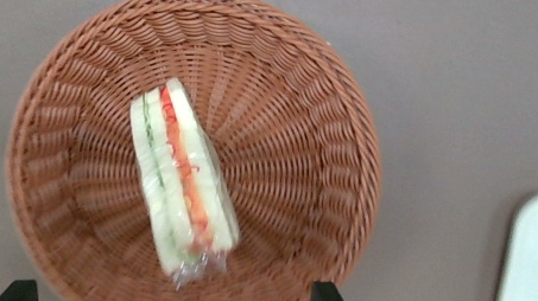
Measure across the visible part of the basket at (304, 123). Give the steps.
Real size ~ 28.9 cm
Opposite edges: (64, 297), (322, 40)
Size in pixels = sqrt((322 - 64)**2 + (297 - 40)**2) = 364 px
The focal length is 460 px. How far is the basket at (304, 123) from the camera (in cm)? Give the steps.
Distance from the camera = focal length * real size / size in pixels = 460 * 28.9 / 364 = 36.5 cm
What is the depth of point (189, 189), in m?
0.310
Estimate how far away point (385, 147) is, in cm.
40.7
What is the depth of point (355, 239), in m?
0.360
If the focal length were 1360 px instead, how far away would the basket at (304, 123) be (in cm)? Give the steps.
Distance from the camera = focal length * real size / size in pixels = 1360 * 28.9 / 364 = 108.0 cm
